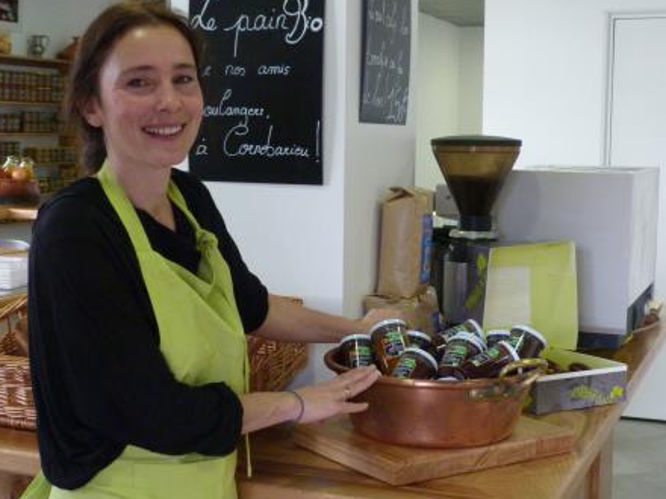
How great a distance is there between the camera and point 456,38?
11923 millimetres

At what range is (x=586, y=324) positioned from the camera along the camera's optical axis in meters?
2.51

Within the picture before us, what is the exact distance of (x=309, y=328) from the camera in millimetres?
2013

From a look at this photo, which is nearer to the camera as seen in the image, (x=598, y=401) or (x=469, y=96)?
(x=598, y=401)

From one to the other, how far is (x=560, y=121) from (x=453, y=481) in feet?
12.5

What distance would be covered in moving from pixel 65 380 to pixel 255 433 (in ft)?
1.70

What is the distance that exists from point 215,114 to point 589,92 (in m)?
3.09

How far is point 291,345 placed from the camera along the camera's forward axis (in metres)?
2.25

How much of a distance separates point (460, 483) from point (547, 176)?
112 centimetres

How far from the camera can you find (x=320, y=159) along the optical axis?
2352mm

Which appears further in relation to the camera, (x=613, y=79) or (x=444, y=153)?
(x=613, y=79)

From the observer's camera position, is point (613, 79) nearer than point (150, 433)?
No

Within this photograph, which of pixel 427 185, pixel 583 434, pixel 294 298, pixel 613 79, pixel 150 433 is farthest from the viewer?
pixel 427 185

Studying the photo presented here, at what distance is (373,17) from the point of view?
2.44 meters

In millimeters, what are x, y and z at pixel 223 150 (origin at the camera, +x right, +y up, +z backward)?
(-248, 224, -2446)

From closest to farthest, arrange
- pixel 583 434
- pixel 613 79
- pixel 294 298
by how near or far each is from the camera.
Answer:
pixel 583 434
pixel 294 298
pixel 613 79

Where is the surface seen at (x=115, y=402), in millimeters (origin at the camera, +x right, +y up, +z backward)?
(-282, -200, -1406)

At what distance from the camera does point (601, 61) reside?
509 centimetres

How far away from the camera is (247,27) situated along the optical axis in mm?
2414

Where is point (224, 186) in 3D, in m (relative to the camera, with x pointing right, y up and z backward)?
(-0.25, 0.14, -2.46)

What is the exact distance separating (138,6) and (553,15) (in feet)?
12.8

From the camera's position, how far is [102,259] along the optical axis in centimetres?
142

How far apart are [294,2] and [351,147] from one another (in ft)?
1.11
